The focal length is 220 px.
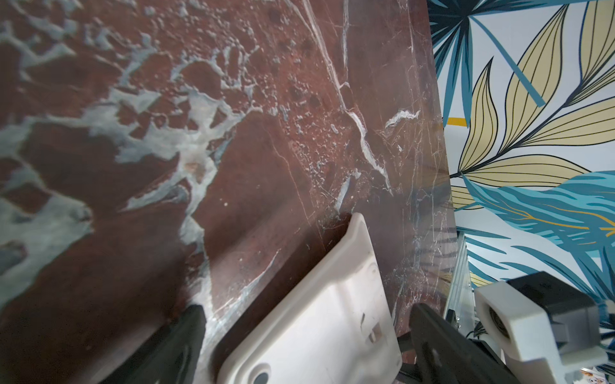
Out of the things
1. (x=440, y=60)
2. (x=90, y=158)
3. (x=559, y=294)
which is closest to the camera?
(x=90, y=158)

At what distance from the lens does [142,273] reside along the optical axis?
0.09 metres

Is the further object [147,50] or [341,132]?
[341,132]

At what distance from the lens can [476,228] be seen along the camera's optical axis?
0.55m

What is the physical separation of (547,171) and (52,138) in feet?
2.12

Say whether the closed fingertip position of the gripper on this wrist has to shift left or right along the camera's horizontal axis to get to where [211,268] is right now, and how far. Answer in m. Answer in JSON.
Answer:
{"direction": "left", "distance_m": 0.046}

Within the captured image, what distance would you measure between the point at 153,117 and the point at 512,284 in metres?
0.22

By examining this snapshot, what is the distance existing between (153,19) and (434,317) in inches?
6.17

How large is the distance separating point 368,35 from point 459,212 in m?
0.52

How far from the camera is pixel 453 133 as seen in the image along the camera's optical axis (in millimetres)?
484

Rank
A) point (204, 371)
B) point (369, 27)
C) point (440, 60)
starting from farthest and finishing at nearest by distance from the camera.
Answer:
point (440, 60) → point (369, 27) → point (204, 371)

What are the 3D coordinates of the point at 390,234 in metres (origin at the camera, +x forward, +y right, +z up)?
(0.249, 0.097, -0.046)

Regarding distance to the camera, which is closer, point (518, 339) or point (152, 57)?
point (152, 57)

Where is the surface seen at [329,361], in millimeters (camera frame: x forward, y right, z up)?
(133, 14, -99)

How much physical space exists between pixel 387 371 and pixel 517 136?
19.11 inches

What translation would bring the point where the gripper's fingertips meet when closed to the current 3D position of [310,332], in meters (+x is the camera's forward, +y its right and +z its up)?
(0.030, 0.002, -0.026)

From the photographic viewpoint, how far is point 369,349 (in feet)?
0.50

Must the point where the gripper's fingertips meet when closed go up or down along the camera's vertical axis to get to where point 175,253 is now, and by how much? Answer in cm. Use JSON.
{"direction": "up", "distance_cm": 2.5}

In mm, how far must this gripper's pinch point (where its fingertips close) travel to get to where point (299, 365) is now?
48

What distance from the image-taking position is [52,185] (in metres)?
0.07

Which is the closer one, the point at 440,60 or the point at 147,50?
the point at 147,50

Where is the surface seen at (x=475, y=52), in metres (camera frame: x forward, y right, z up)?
(0.398, 0.313, 0.242)

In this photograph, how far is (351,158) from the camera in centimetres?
19.1

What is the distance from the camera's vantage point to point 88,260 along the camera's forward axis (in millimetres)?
74

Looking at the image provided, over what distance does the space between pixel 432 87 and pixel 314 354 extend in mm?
420

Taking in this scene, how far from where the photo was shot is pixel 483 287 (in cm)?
14.6

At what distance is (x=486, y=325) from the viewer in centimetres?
14.9
